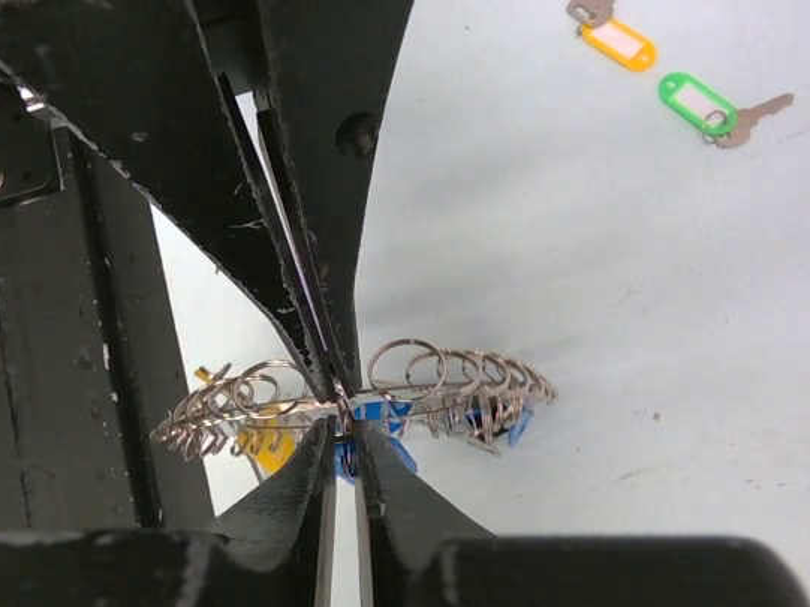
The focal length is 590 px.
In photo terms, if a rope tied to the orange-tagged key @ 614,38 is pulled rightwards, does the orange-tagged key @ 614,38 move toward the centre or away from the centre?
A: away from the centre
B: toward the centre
A

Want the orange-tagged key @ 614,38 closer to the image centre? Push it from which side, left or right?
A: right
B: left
A

